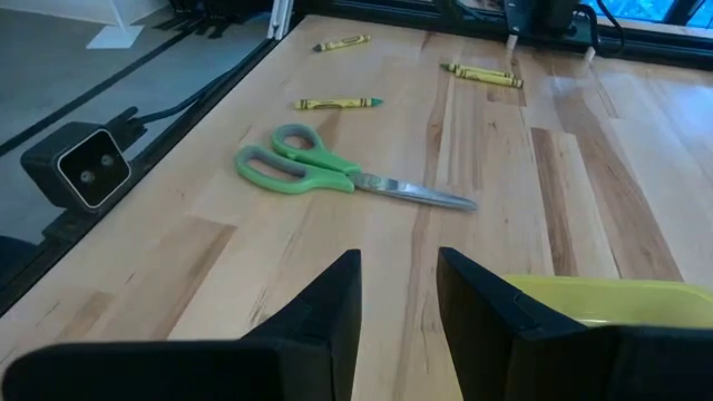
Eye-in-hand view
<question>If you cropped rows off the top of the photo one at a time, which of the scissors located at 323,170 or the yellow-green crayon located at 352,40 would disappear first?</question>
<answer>the yellow-green crayon</answer>
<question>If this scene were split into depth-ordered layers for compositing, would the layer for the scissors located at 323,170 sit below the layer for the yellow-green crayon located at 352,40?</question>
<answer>no</answer>
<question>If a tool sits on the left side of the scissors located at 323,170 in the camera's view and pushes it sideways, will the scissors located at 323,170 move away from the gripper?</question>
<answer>no</answer>
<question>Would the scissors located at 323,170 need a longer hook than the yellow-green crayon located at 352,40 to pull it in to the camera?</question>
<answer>no</answer>
